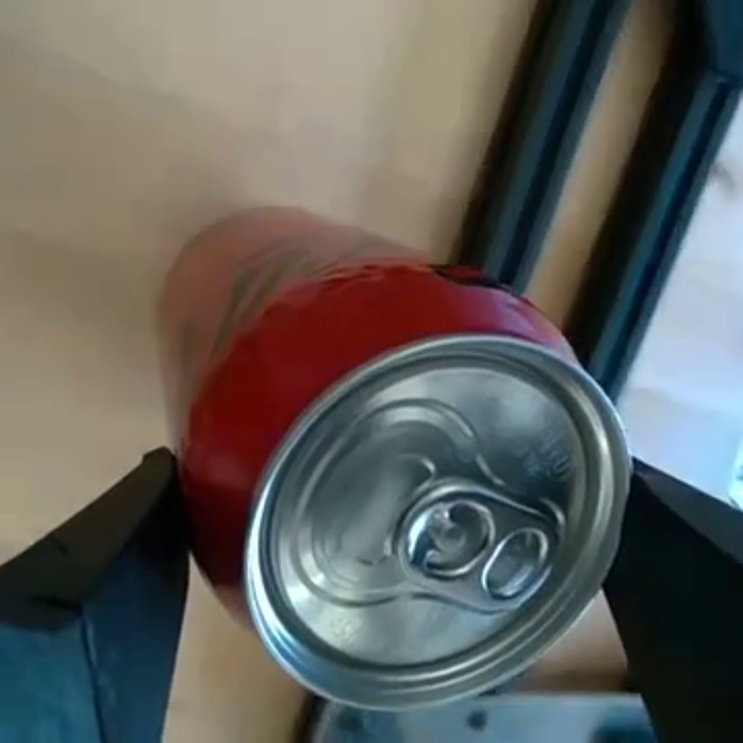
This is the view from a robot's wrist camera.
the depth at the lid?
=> 9.0 cm
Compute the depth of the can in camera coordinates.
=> 8.7 cm
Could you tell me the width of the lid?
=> 5.5 cm
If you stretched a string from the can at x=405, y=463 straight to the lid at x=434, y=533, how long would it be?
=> 1.1 cm
